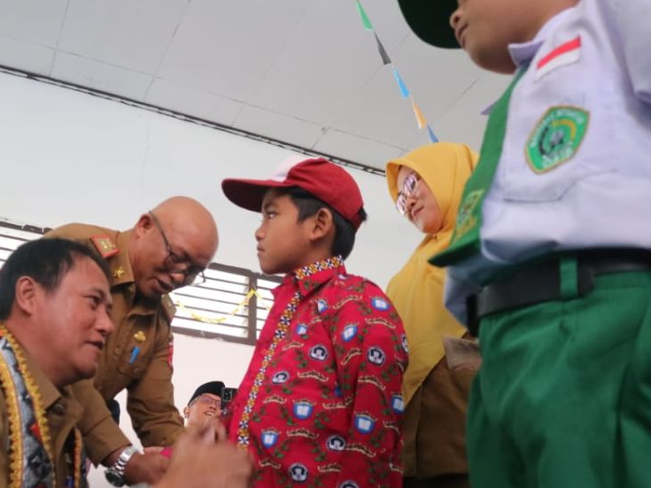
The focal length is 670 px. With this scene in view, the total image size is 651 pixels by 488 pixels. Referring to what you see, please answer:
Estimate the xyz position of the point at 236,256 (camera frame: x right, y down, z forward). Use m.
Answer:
(-0.63, 0.09, 4.71)

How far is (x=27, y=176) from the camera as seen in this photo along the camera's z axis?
4.18 metres

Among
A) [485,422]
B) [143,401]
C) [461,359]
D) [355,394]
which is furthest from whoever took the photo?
[143,401]

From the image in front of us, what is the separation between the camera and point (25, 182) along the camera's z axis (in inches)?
164

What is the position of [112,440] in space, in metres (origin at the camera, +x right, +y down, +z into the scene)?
(-0.52, 0.48, 1.57)

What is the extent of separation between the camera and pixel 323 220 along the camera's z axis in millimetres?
1759

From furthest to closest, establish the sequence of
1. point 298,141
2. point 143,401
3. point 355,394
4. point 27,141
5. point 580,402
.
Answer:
point 298,141 → point 27,141 → point 143,401 → point 355,394 → point 580,402

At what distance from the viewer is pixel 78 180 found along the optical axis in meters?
4.30

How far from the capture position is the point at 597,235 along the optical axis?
0.70 metres

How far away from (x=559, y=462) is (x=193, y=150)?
4356mm

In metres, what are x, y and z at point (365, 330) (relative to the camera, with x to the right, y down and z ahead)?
(0.08, 0.18, 1.42)

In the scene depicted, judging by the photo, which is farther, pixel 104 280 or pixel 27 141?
pixel 27 141

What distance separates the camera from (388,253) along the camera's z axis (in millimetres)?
5202

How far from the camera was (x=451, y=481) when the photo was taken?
1.38 metres

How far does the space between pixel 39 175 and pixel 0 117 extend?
452mm

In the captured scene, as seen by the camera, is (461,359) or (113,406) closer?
(461,359)

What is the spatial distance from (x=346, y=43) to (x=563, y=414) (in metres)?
3.70

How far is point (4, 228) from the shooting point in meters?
4.07

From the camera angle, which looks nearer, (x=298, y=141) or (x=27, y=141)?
(x=27, y=141)

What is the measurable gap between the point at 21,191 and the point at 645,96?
13.4 ft

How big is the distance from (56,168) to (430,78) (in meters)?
2.46

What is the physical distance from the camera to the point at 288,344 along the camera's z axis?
1.52 metres

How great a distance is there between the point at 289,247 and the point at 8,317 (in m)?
0.72
